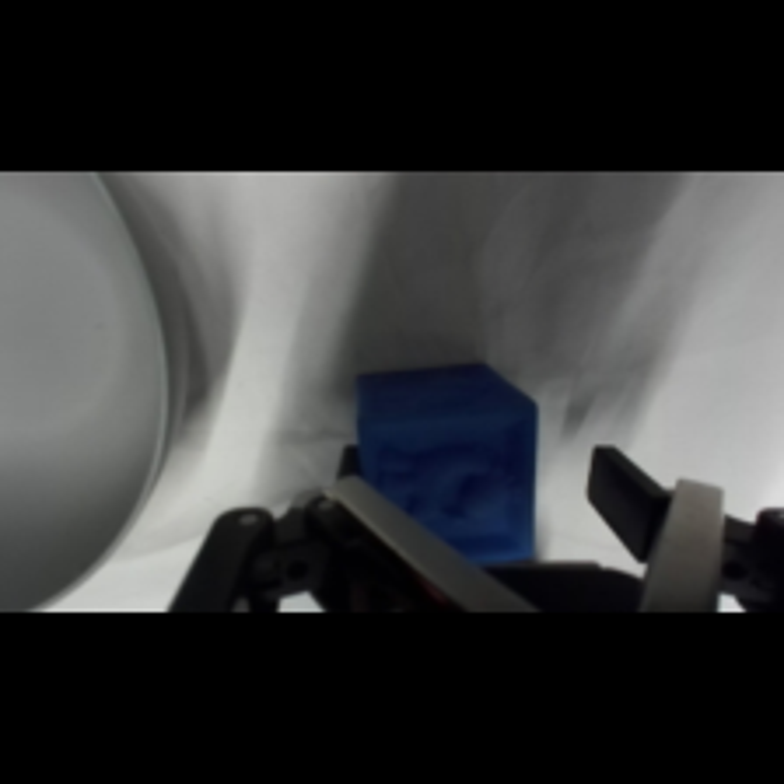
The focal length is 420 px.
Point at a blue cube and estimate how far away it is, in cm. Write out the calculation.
Position in the image: (449, 446)
Edge pixels: (362, 465), (533, 465)
Size in the image = 533 - 362 = 171 px
True size ≈ 5.5 cm
Distance = focal length × true size / size in the image = 420 × 5.5 / 171 = 13.5 cm
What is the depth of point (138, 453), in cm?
15.6
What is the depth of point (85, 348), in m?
0.162
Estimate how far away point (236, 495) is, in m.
0.184
